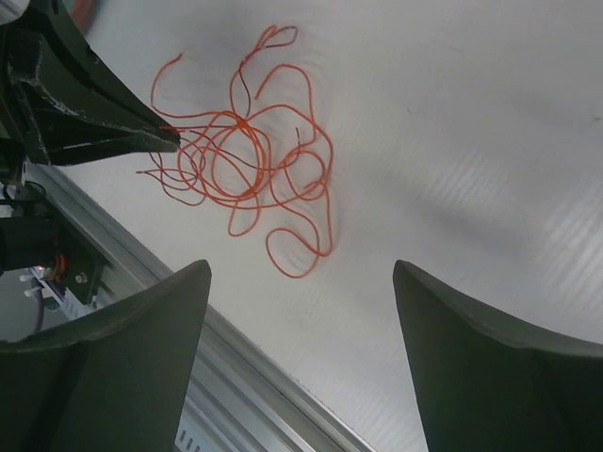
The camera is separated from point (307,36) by 271 mm.
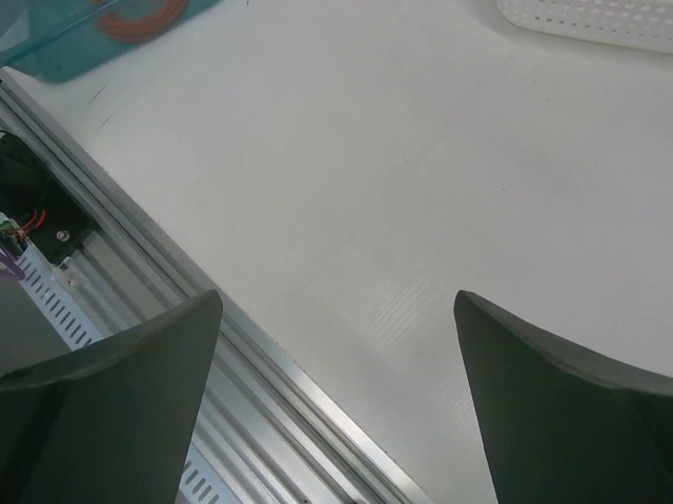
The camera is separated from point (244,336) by 419 mm.
